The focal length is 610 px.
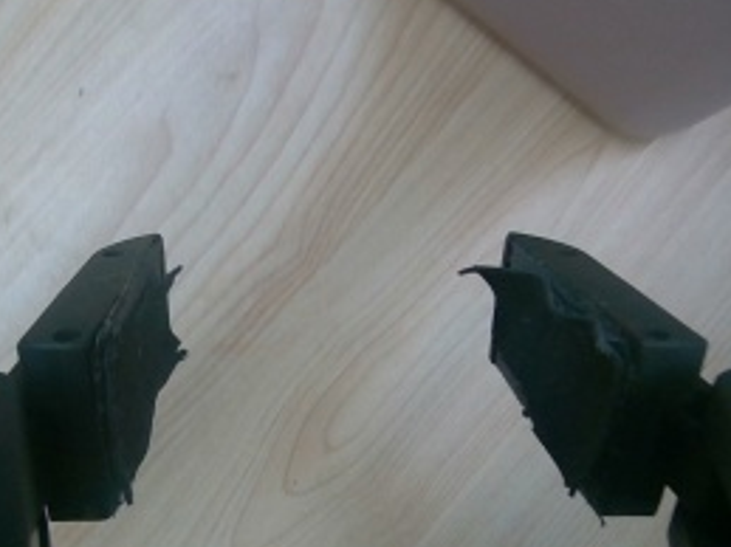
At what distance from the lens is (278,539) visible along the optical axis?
21.4cm

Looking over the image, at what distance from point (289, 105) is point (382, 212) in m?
0.054

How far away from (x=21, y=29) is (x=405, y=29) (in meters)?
0.148

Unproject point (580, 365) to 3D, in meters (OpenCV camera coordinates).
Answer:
(0.030, 0.013, 0.090)

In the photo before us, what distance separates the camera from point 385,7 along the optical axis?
0.784 ft

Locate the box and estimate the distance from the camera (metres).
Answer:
[667, 26], 0.178 metres

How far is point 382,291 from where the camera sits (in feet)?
0.745

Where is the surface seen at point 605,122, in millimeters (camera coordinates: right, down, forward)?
(87, -55, 238)

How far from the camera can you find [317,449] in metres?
0.219

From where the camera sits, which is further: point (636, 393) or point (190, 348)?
point (190, 348)

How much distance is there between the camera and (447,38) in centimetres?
23.9

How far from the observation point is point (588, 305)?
3.56 inches

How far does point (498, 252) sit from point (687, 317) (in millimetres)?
73

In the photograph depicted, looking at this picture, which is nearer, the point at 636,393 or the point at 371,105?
the point at 636,393

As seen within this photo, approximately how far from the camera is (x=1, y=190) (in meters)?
0.218

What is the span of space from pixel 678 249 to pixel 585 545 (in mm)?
113

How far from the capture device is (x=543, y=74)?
24.0 centimetres
